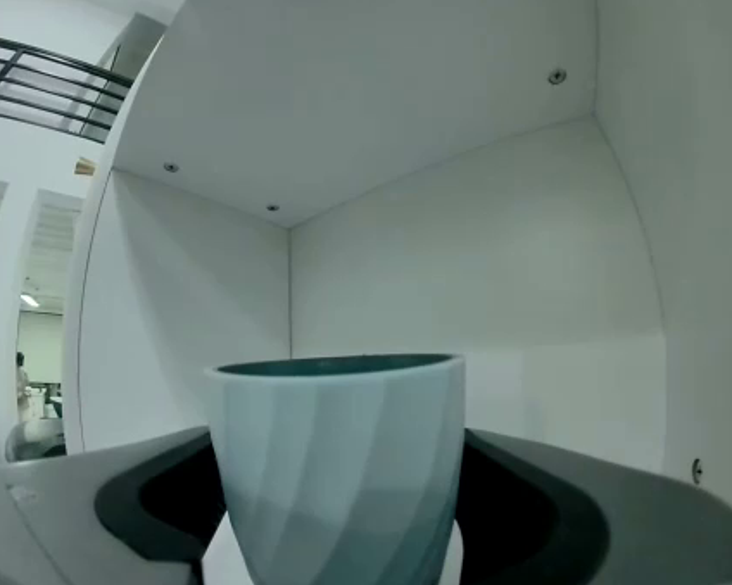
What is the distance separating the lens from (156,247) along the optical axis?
0.702ft

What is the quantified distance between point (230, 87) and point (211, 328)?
0.225m

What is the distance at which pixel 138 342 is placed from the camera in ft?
0.614

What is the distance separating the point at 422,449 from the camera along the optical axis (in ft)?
0.206

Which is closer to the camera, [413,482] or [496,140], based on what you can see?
[413,482]

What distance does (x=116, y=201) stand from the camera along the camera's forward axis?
18.4 cm

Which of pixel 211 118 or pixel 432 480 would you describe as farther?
pixel 211 118

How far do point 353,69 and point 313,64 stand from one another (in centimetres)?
2.7

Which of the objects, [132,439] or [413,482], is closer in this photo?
[413,482]

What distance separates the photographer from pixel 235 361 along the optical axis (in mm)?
266

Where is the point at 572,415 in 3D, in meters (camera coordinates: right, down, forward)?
(0.154, 0.088, 0.155)

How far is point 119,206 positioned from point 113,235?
3.1 cm

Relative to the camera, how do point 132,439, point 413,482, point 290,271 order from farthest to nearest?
point 290,271, point 132,439, point 413,482

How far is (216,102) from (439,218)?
0.690 feet

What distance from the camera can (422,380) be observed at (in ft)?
0.206

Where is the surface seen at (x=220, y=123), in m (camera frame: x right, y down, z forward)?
(-0.114, -0.137, 0.172)

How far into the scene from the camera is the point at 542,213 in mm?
188

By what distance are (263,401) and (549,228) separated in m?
0.226

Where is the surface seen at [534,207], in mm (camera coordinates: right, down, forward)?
(138, -70, 192)

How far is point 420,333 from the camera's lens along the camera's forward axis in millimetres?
236

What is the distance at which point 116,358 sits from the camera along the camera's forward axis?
16.8 centimetres

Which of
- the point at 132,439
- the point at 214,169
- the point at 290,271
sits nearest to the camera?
the point at 132,439

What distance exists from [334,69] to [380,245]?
0.167 metres
